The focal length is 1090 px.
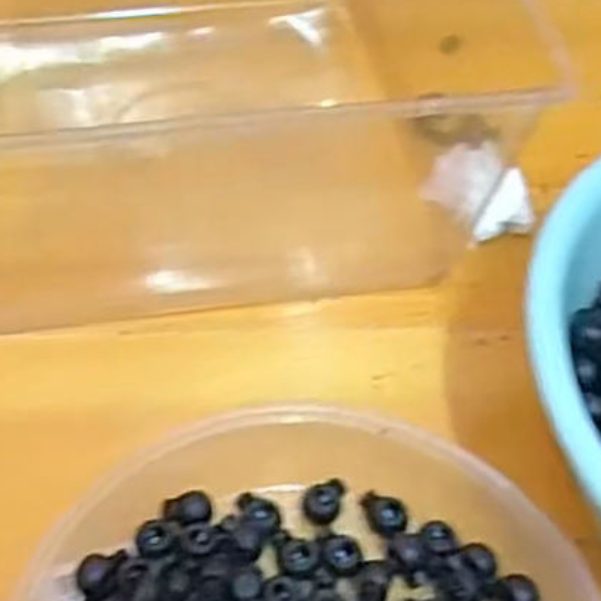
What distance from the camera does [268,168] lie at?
61.9cm

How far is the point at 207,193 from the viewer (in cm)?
60.9

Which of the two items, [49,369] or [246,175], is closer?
[49,369]

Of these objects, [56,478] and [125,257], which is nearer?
[56,478]

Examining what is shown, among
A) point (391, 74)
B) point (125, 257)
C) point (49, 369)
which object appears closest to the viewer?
point (49, 369)

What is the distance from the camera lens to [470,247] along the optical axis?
584 mm

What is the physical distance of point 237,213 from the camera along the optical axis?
610mm

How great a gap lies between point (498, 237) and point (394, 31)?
0.18 metres

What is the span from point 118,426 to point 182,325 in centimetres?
6.3

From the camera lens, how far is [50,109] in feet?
2.09

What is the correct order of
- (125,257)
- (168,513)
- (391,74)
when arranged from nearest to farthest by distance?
(168,513) < (125,257) < (391,74)

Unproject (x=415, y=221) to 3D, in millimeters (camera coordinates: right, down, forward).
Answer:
(64, -45, 613)

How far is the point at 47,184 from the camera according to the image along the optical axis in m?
0.57

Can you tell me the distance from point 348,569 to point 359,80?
0.32 meters

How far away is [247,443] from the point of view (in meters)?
0.51

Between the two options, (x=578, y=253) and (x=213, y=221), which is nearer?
(x=578, y=253)

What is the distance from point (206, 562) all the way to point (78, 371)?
121mm

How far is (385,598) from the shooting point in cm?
45.6

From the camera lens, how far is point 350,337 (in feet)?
1.80

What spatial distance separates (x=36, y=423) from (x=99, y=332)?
5.6 centimetres

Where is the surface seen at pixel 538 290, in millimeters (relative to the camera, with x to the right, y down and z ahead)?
(97, -4, 450)

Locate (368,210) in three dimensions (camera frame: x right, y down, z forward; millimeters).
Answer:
(38, -51, 618)

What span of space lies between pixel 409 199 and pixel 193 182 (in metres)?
0.12
